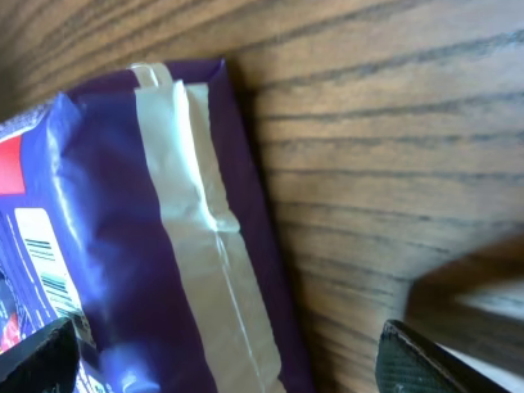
Operator: If you stood in front of the camera facing into its lens, which hand would be on the side of the purple pack: right or left?
Robot: Right
Operator: Splitting the image down the middle and listing items per half, on which half's list, right or left, does the barcode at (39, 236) appear?
Robot: Left
Operator: Which edge of the barcode, left or right as the camera sees it, should a person grab to hold it at the end nearest the gripper?
Robot: Right
